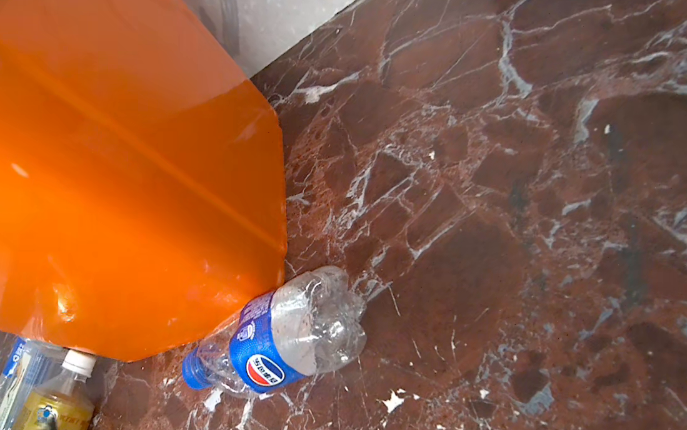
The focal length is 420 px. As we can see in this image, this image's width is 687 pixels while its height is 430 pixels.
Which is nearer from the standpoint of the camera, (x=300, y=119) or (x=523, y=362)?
(x=523, y=362)

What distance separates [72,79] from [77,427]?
13.33 inches

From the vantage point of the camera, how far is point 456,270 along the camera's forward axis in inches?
11.30

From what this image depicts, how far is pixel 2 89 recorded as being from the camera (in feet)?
0.561

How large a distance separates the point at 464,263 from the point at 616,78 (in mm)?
139

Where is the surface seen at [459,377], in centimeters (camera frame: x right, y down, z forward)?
(6.2, 8.7, 25.8)

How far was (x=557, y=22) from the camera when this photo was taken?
333 millimetres

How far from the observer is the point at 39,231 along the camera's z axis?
0.214m

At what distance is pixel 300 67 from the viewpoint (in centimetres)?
48.3

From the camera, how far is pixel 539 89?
12.40 inches

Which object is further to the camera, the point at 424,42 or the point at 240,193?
the point at 424,42

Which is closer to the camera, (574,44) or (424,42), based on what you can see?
(574,44)

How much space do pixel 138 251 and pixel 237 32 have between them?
35.9 centimetres

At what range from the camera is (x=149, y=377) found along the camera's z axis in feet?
1.274

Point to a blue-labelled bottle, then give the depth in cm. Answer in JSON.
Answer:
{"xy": [282, 345], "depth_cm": 27.0}

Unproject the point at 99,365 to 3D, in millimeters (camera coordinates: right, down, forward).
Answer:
(-279, 161, 439)

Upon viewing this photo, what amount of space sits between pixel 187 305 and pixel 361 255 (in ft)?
0.459

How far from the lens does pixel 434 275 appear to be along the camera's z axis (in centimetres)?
29.2
